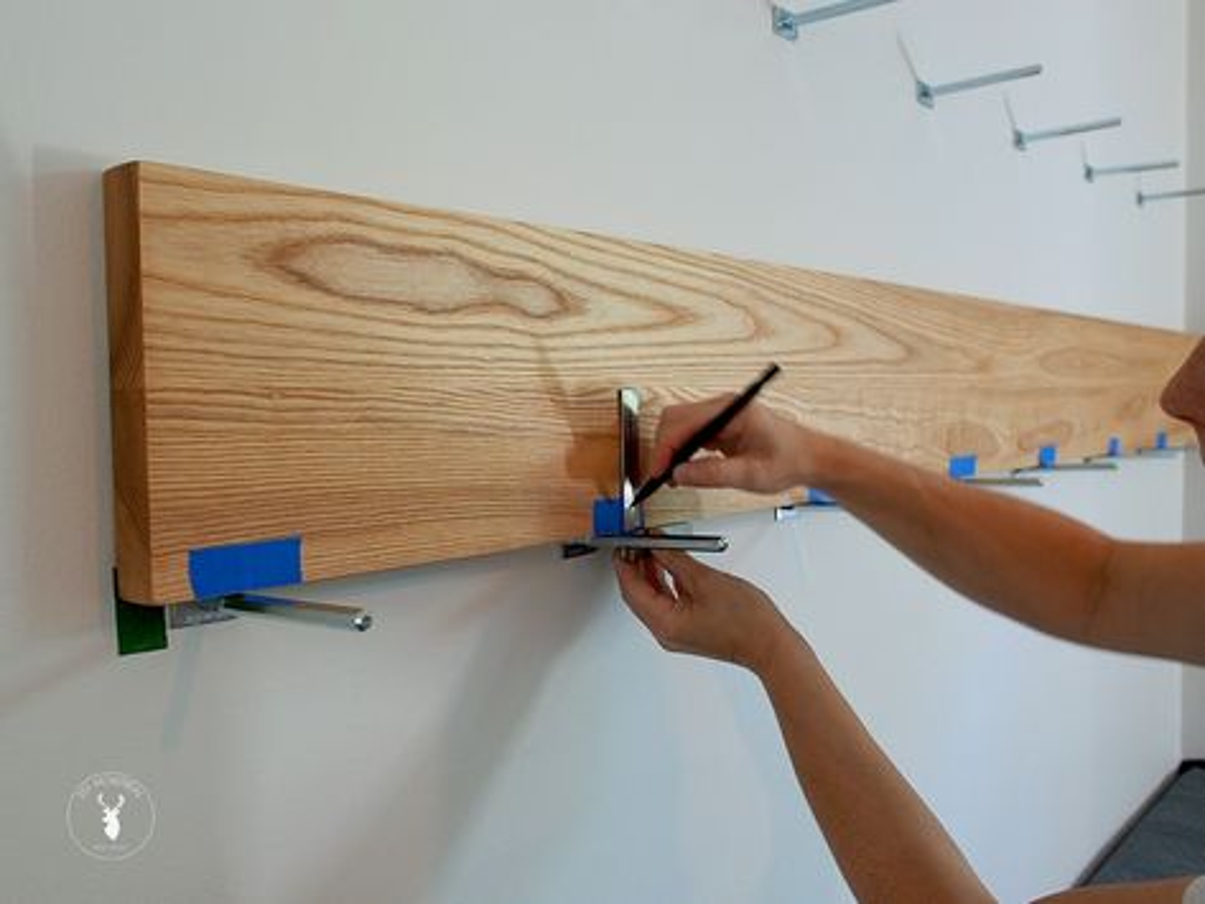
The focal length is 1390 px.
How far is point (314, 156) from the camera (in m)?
0.78
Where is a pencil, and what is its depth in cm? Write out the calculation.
Position in the image: (706, 434)
Edges: (630, 508), (780, 367)
Size in the image = √((780 - 630)² + (508 - 367)²) = 206 px
Actual size ≈ 12.1 cm
Depth = focal length · actual size / size in the image = 1390 · 12.1 / 206 = 81.6 cm
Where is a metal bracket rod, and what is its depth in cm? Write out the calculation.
Position in the image: (266, 607)
Edges: (169, 609), (370, 614)
Size in the image = √((370 - 169)² + (614 - 609)²) = 201 px
Actual size ≈ 10.6 cm
Depth = focal length · actual size / size in the image = 1390 · 10.6 / 201 = 73.3 cm
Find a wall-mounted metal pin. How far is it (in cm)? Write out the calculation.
Position in the image: (1055, 131)
Edges: (1012, 133), (1119, 126)
Size in the image = √((1119 - 1012)² + (133 - 126)²) = 107 px
Actual size ≈ 12.5 cm
Depth = focal length · actual size / size in the image = 1390 · 12.5 / 107 = 162.4 cm
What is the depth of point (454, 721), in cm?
86.9
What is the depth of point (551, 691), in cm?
94.0
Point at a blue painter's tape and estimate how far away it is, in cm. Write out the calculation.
Position in the image: (245, 566)
Edges: (189, 576), (299, 558)
Size in the image = √((299 - 189)² + (576 - 558)²) = 111 px
Actual size ≈ 5.7 cm
Depth = focal length · actual size / size in the image = 1390 · 5.7 / 111 = 71.4 cm
